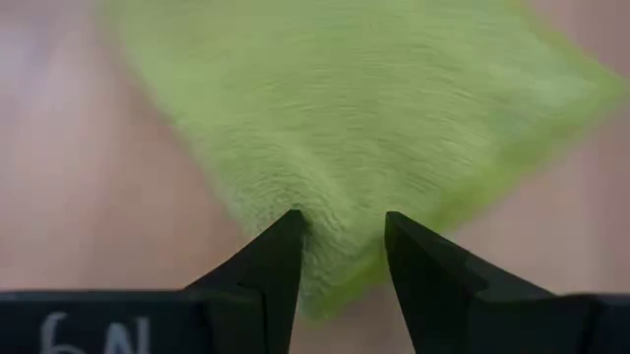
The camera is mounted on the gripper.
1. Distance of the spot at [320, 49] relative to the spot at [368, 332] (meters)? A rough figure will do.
That's roughly 0.11m.
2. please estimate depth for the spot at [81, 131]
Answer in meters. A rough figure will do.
0.13m.
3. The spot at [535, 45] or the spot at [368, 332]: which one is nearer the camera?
Should be the spot at [368, 332].
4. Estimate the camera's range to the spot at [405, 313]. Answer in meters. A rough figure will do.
It's roughly 0.09m from the lens.
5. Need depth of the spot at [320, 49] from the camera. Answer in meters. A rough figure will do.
Its depth is about 0.13m.
